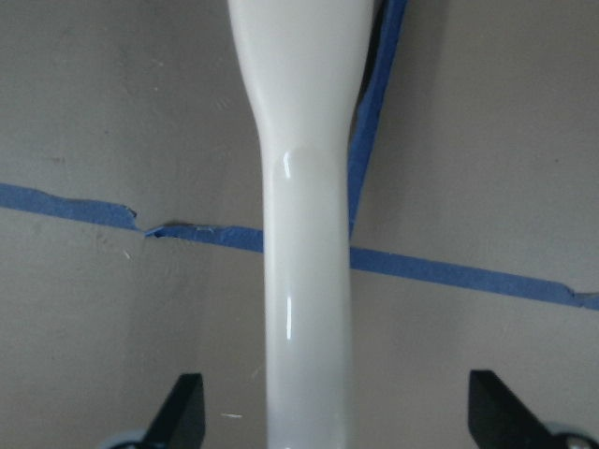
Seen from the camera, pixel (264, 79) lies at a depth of 11.0 centimetres.
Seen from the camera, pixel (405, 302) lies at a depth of 19.3 centimetres.
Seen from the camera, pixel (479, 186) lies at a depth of 17.8 centimetres.
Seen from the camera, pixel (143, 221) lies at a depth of 17.9 centimetres.
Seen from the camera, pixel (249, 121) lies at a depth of 16.8 centimetres.
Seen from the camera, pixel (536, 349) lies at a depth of 20.2 centimetres.
